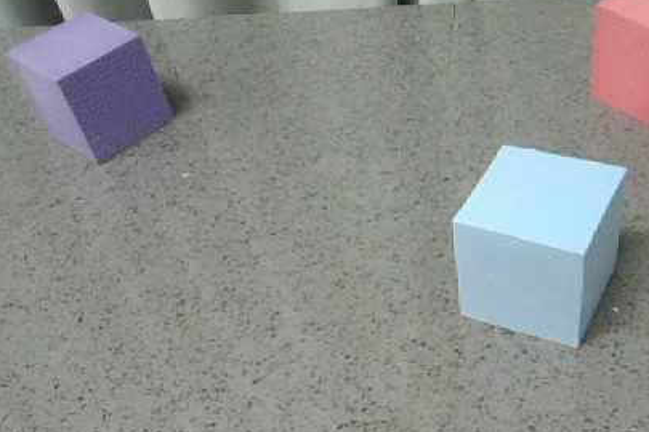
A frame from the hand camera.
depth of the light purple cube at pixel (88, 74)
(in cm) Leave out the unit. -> 47
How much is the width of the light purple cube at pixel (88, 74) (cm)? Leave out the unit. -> 8
